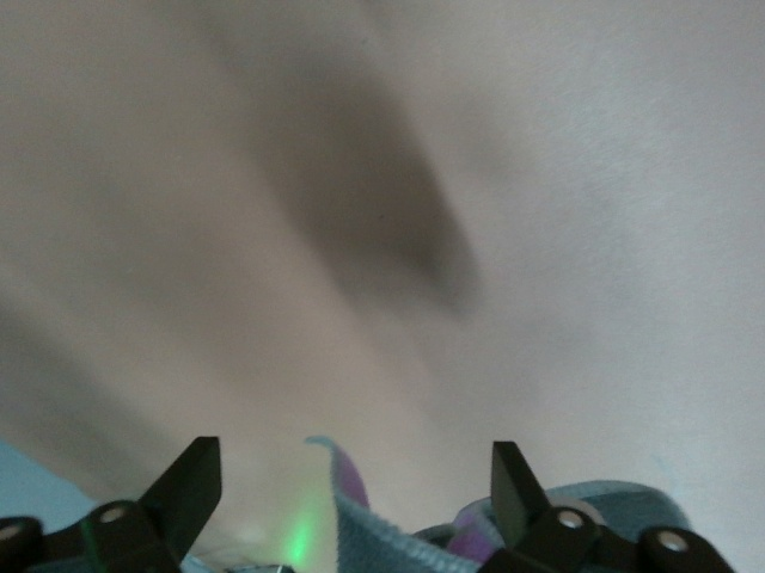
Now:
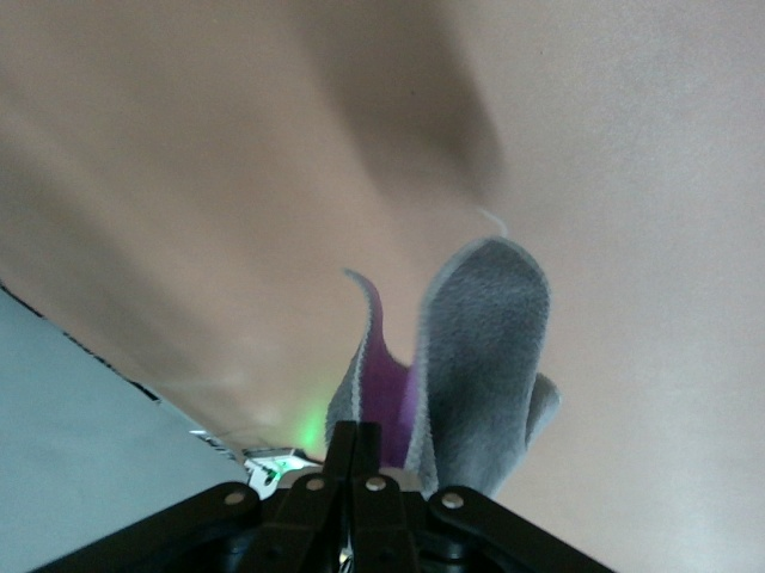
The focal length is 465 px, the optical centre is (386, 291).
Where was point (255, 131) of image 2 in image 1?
[223, 257]
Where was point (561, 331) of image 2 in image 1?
[556, 436]
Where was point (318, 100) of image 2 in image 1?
[286, 226]
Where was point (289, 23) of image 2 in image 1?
[253, 157]
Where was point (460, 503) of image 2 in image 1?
on the gripper
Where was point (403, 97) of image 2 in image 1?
[372, 220]
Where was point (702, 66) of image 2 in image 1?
[665, 184]
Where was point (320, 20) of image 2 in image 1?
[284, 154]
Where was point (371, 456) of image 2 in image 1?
on the gripper
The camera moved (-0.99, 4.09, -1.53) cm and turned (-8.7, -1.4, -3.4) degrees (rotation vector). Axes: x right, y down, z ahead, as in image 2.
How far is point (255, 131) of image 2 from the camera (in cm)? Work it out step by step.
In image 1: (223, 257)
Lens distortion: small
With the camera's turn undone = (223, 257) rotated by (8.7, 1.4, 3.4) degrees = (236, 176)
Shift in y = 176 − 131 = 45 px
Pixels from centre = 176 − 291 = -115 px
Depth = (focal length × move down − pixels from centre × move ahead) / shift = (465 × 4.09 − (-115) × (-1.53)) / 45 = (1901.85 − 175.95) / 45 = 1725.9 / 45 = 38.4 cm
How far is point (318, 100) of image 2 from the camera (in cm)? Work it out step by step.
In image 1: (286, 226)
Lens distortion: small
With the camera's turn undone = (286, 226) rotated by (8.7, 1.4, 3.4) degrees = (301, 147)
Shift in y = 147 − 100 = 47 px
Pixels from centre = 147 − 291 = -144 px
Depth = (focal length × move down − pixels from centre × move ahead) / shift = (465 × 4.09 − (-144) × (-1.53)) / 47 = (1901.85 − 220.32) / 47 = 1681.53 / 47 = 35.8 cm
